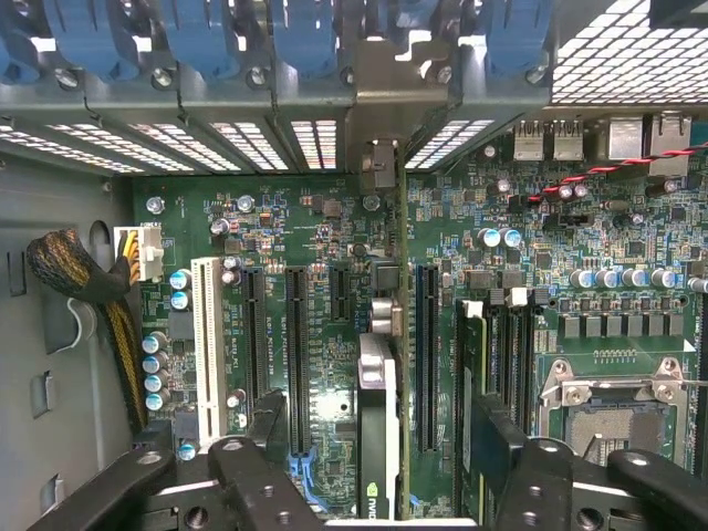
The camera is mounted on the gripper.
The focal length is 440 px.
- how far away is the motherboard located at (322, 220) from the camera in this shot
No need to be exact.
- The camera is 206 millimeters from the motherboard located at (322, 220).
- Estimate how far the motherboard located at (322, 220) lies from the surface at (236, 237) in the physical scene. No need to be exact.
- It's about 41 millimeters.
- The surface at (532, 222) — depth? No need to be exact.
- It's 209 millimeters away.
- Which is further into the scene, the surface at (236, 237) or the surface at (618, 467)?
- The surface at (236, 237) sits farther back.
